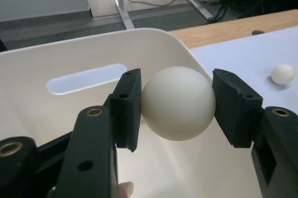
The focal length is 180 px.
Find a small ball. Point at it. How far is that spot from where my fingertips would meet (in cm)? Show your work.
Where the fingertips would meet: pixel (173, 91), depth ~ 10.8 cm
Small ball: pixel (282, 73), depth ~ 33.3 cm
Forward = object depth - fingertip depth = 33.3 - 10.8 = 22.5 cm
Right of the fingertips ~ 21.4 cm
Down from the fingertips ~ -4.3 cm
Total distance = sqrt(forward**2 + right**2 + down**2) = sqrt(22.5**2 + 21.4**2 + (-4.3)**2) = 31.3 cm
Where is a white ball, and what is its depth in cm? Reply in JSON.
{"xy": [178, 102], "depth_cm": 10.0}
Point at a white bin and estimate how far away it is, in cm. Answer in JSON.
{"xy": [40, 102], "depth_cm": 18.6}
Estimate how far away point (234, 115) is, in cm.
8.6
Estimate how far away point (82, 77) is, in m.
0.314
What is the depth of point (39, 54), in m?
0.153
